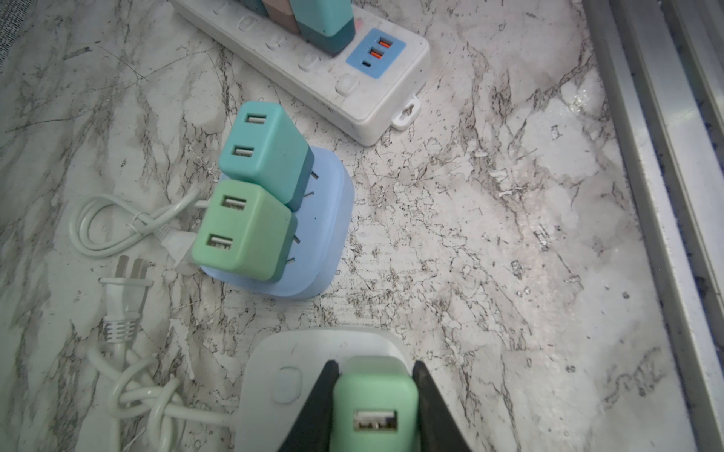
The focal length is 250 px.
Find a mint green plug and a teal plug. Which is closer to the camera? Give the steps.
Mint green plug: pixel (374, 411), depth ≈ 7.2 cm
Teal plug: pixel (262, 148), depth ≈ 12.0 cm
Depths: 7.2 < 12.0
Answer: mint green plug
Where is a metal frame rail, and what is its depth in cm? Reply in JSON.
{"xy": [666, 195], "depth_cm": 15.0}
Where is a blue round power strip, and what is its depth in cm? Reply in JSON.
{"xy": [324, 242], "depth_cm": 15.2}
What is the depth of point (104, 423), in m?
0.18
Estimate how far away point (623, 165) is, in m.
0.16
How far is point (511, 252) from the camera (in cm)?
16.0
